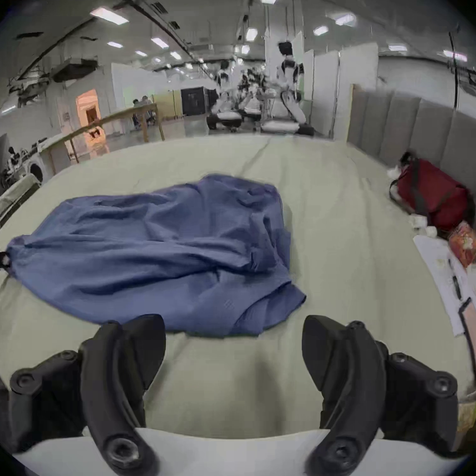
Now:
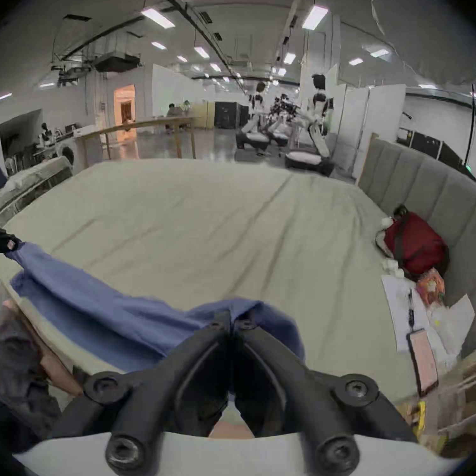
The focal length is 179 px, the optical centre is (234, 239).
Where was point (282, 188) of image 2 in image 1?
[264, 149]
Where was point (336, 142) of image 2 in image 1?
[312, 108]
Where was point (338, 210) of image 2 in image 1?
[335, 165]
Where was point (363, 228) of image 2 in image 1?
[370, 182]
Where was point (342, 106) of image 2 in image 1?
[312, 73]
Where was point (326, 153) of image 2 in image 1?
[303, 119]
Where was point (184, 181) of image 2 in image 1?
[143, 163]
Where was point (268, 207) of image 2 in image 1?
[247, 171]
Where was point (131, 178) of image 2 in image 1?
[87, 175]
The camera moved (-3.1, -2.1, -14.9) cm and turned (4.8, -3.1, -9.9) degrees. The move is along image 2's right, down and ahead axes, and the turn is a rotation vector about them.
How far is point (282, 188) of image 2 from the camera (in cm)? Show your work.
Match in image 1: (264, 149)
Lens distortion: too large to triangulate
Estimated depth ≈ 74.9 cm
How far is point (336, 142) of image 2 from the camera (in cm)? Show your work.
Match in image 1: (312, 108)
Lens distortion: too large to triangulate
Estimated depth ≈ 320.4 cm
